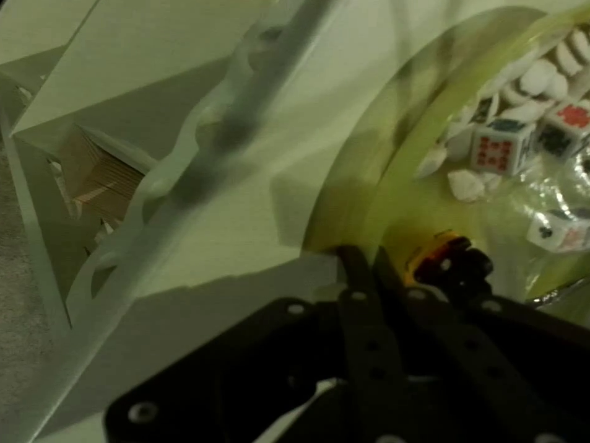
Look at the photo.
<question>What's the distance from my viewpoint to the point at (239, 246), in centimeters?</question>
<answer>14.6 centimetres.</answer>
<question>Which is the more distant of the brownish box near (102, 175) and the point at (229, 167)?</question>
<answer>The brownish box near (102, 175).</answer>
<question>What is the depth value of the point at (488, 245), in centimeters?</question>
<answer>18.5 centimetres.</answer>
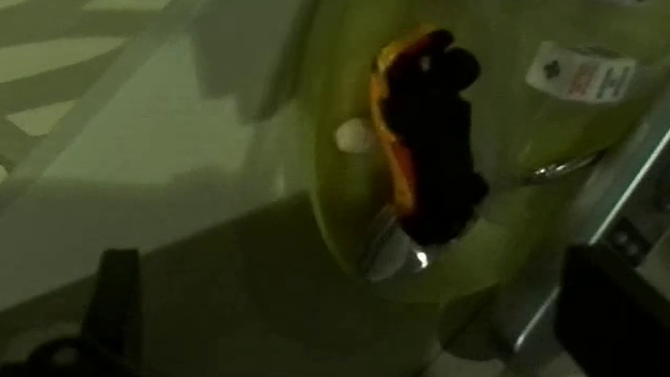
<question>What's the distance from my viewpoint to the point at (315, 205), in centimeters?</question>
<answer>25.6 centimetres.</answer>
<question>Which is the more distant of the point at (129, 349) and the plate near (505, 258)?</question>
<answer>The plate near (505, 258).</answer>
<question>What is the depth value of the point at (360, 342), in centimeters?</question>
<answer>31.2 centimetres.</answer>
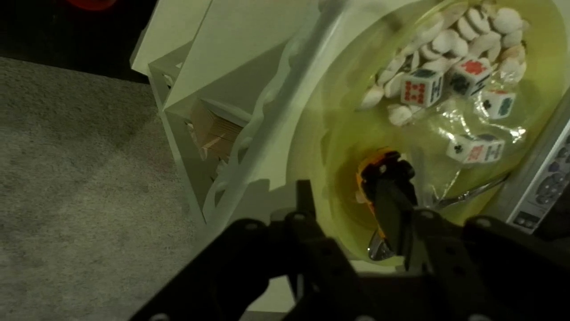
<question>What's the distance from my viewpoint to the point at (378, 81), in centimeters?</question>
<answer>16.8 centimetres.</answer>
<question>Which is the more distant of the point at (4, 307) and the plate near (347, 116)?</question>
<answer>The point at (4, 307).</answer>
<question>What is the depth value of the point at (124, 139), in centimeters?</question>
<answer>130.0 centimetres.</answer>
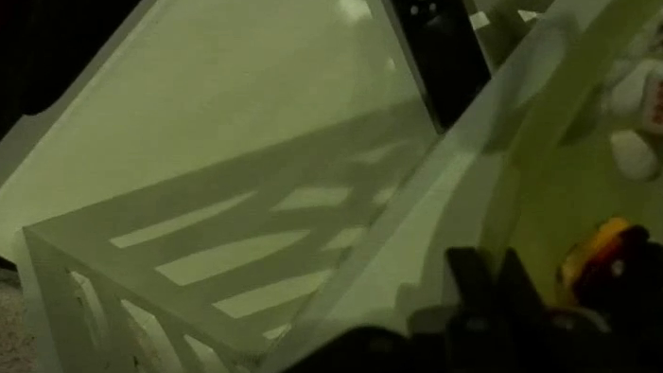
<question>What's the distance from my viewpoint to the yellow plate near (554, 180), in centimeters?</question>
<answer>16.7 centimetres.</answer>
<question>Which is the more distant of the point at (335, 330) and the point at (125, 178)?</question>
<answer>The point at (125, 178).</answer>
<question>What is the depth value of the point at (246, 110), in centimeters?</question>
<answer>53.1 centimetres.</answer>
